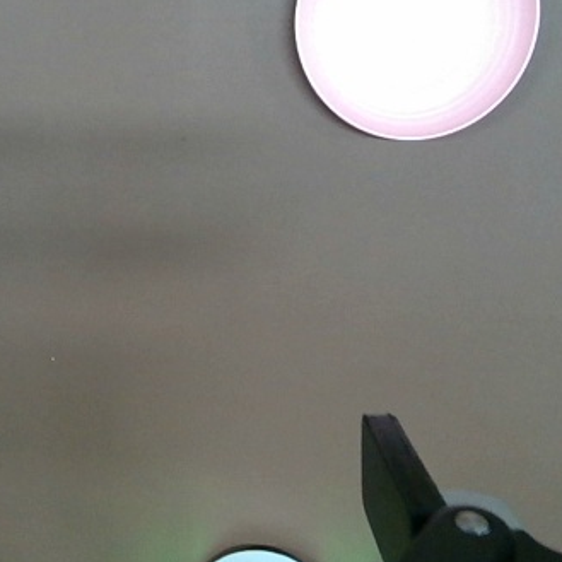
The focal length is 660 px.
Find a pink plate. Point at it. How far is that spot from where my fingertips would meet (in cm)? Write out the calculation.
Where the fingertips would meet: at (167, 427), depth ~ 16.4 cm
Pink plate: at (415, 17), depth ~ 55.3 cm
Ahead = object depth - fingertip depth = 55.3 - 16.4 = 38.9 cm
Right of the fingertips ~ 18.3 cm
Down from the fingertips ~ -20.2 cm
Distance = sqrt(ahead**2 + right**2 + down**2) = sqrt(38.9**2 + 18.3**2 + (-20.2)**2) = 47.5 cm
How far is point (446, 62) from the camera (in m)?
0.557
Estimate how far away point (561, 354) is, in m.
0.615
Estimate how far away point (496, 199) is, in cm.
58.9
